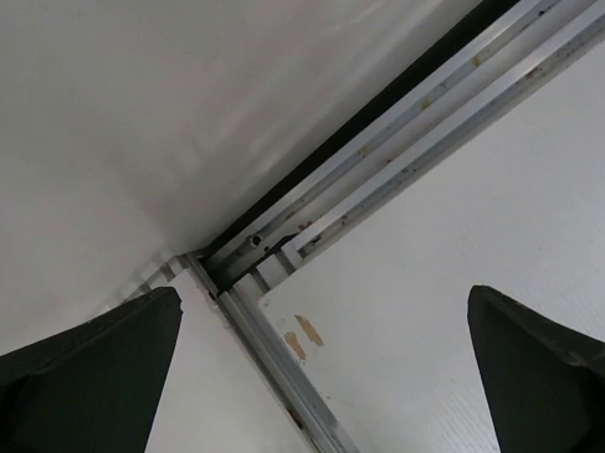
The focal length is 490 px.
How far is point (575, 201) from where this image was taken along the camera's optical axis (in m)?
0.31

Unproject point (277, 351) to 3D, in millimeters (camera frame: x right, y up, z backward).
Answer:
(-20, -105, -406)

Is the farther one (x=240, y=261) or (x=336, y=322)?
(x=240, y=261)

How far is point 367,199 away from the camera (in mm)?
371

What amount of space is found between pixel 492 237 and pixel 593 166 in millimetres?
78

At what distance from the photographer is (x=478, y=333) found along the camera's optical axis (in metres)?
0.14

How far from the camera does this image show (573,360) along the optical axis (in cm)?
8.1

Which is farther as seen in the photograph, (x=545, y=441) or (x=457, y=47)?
(x=457, y=47)

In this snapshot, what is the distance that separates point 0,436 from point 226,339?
34.7cm

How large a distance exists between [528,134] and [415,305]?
144mm

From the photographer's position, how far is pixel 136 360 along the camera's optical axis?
12.2cm

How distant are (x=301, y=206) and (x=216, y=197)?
7.2cm

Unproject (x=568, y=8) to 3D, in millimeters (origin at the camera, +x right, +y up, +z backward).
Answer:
(179, 147, -317)

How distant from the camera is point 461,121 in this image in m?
0.34

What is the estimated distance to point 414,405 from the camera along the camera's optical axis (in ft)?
1.19

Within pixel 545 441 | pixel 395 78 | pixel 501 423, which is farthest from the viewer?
pixel 395 78

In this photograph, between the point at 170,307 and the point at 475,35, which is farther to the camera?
the point at 475,35

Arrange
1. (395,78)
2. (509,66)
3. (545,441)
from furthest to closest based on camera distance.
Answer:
(395,78) > (509,66) > (545,441)

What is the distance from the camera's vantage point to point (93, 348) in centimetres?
10.3

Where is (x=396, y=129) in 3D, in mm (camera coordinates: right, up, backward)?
(74, 75, -377)

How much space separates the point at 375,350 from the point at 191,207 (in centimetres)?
17.8

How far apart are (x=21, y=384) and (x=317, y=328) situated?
1.040ft

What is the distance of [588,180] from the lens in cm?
30.4
